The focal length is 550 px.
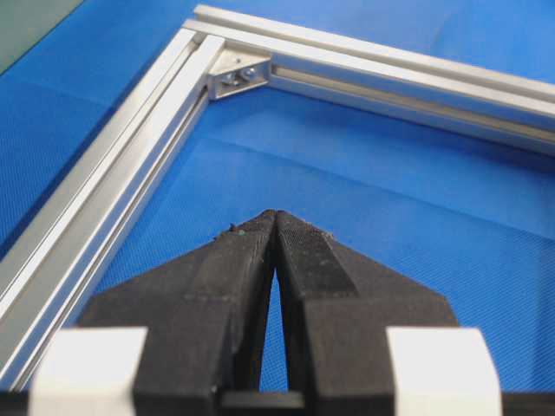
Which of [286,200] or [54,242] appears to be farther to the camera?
[286,200]

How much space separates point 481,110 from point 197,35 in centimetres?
18.0

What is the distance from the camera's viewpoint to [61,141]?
310mm

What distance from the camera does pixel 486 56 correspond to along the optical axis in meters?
0.39

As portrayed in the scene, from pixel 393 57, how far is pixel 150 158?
0.16 meters

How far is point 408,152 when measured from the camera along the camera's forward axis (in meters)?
0.32

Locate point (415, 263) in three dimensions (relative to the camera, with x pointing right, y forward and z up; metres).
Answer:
(0.071, 0.266, -0.029)

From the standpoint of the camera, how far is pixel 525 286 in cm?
26.1

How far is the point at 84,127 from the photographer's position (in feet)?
1.04

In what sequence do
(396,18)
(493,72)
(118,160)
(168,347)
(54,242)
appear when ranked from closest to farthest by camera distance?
1. (168,347)
2. (54,242)
3. (118,160)
4. (493,72)
5. (396,18)

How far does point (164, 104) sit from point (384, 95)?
0.427ft

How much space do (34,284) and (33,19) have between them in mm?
232

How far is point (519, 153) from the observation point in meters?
0.32

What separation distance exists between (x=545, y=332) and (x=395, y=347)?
213mm

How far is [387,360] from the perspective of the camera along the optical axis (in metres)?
0.06

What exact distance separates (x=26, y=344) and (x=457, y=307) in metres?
0.18

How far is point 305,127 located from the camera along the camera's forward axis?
325 millimetres

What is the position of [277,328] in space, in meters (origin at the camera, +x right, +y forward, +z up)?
(0.004, 0.236, -0.053)

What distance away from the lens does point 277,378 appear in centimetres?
22.3

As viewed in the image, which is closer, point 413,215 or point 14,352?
point 14,352

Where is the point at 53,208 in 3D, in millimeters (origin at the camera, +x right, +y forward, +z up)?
(-96, 247, -2)

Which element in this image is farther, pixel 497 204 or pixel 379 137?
pixel 379 137

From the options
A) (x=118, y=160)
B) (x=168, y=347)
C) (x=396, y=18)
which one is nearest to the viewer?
(x=168, y=347)
